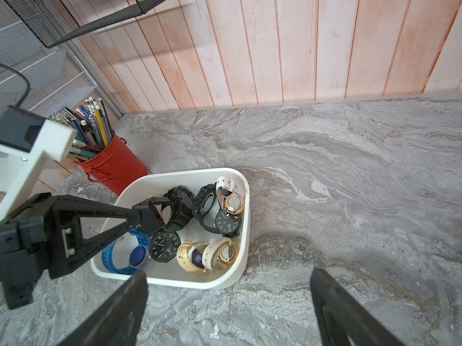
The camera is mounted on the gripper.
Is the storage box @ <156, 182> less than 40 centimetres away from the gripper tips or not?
Yes.
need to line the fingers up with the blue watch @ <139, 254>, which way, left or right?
Left.
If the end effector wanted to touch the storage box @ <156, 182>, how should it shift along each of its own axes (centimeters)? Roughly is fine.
Left 15 centimetres; down 10 centimetres; forward 26 centimetres.
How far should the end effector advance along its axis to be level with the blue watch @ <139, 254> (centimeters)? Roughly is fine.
Approximately 17 centimetres.
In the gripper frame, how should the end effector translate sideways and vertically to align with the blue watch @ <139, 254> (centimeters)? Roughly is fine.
Left 15 centimetres; down 17 centimetres.
